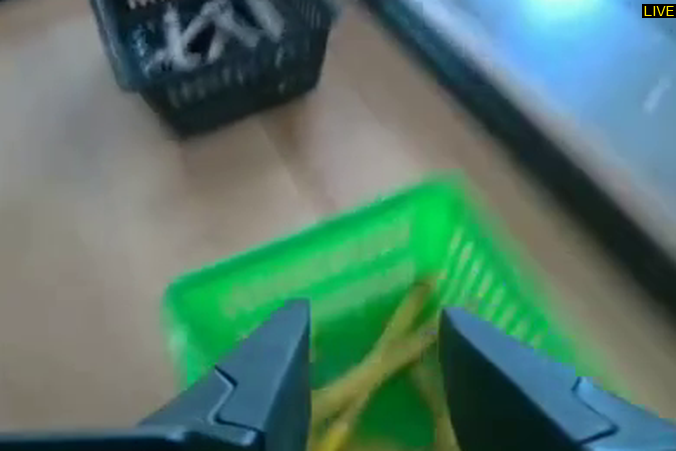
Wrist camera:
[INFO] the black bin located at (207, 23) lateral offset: left by 4 inches
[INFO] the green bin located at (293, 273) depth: 8 inches
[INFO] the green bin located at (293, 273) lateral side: left
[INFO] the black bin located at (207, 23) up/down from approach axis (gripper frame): up by 2 inches
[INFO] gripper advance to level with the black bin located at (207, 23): 11 inches
